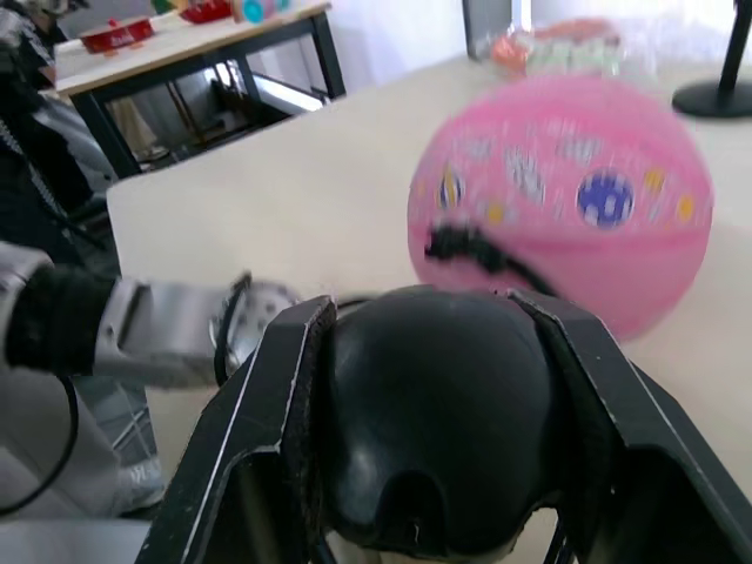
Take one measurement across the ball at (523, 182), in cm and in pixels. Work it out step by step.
True size ≈ 15.9 cm
Edge pixels: (423, 155), (707, 233)
Size in the image = √((707 − 423)² + (233 − 155)²) = 295 px
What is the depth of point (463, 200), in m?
0.24
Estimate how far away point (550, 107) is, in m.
0.24
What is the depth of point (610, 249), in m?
0.22
